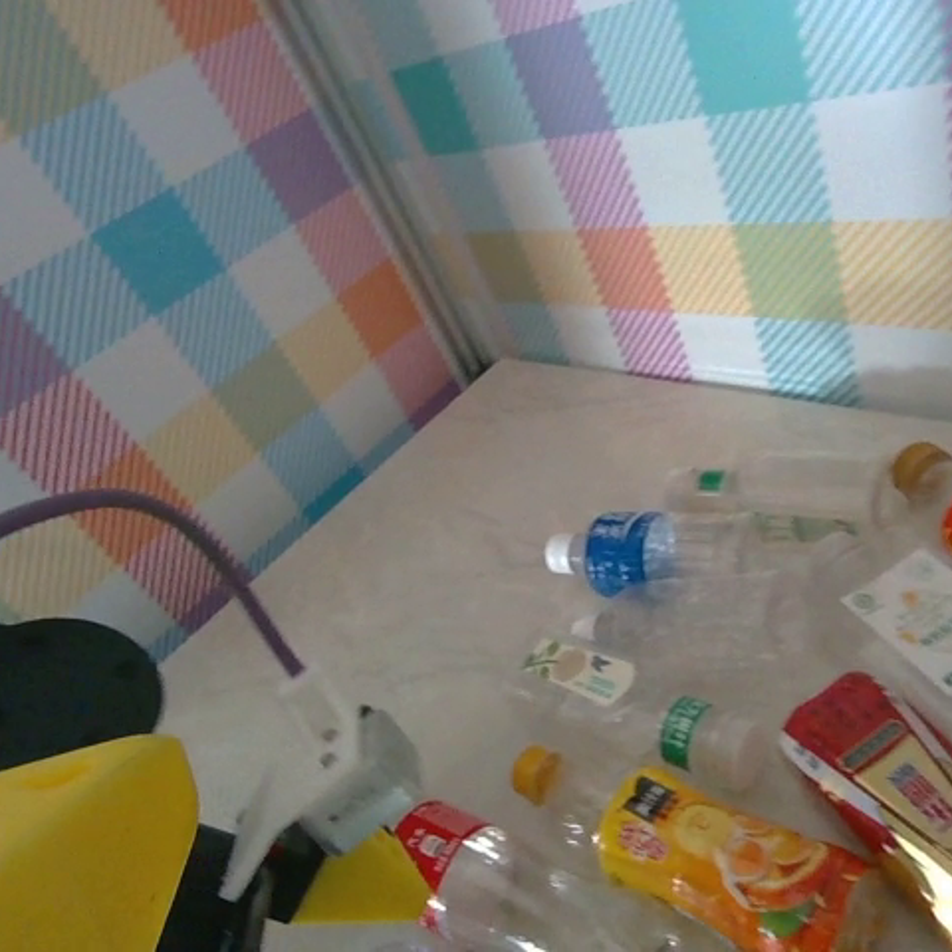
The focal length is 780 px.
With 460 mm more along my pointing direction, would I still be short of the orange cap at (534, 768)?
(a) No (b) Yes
a
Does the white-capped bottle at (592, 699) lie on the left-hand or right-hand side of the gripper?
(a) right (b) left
a
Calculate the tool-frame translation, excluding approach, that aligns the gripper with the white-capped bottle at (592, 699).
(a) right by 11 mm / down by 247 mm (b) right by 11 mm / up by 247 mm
a
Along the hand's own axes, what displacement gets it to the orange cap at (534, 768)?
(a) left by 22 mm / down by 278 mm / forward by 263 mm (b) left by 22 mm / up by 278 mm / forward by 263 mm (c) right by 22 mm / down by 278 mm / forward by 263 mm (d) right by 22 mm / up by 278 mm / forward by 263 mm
a
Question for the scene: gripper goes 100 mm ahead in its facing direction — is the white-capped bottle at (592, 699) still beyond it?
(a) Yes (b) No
a
